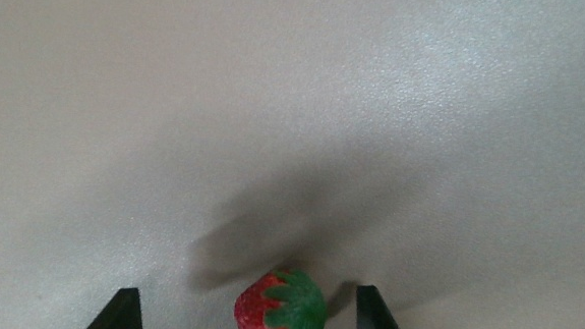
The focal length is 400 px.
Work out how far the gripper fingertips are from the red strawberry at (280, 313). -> 1.1 in
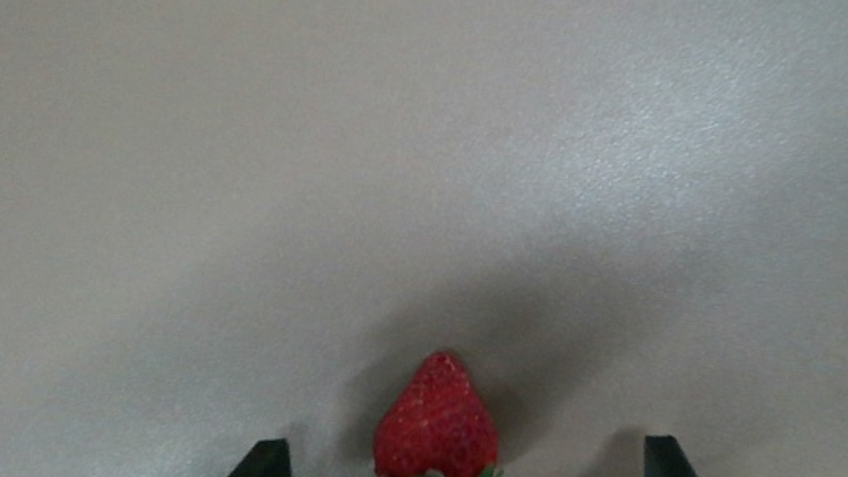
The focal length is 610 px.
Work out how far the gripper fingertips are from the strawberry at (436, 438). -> 1.0 in
